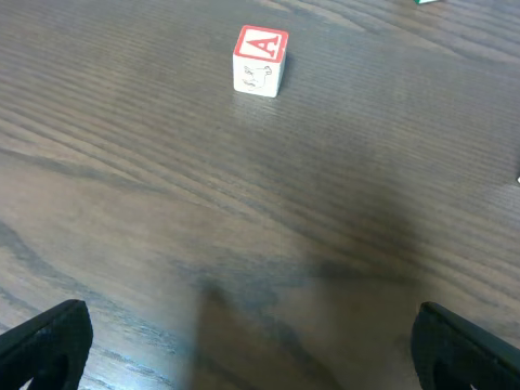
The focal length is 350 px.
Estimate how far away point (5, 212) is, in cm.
19.8
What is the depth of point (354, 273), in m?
0.19
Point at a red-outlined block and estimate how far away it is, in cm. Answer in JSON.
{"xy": [261, 44], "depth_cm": 22.0}
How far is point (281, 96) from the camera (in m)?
0.24
